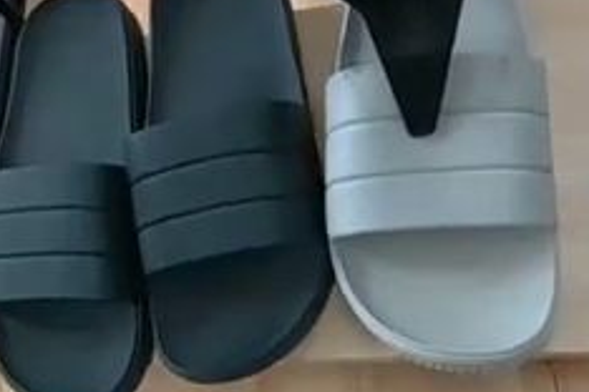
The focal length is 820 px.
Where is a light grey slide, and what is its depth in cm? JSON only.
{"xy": [441, 199], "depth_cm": 33.6}
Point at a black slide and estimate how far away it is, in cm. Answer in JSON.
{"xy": [56, 275], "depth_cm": 40.1}
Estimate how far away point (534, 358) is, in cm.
41.6
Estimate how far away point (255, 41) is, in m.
0.42
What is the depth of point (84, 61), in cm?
44.8
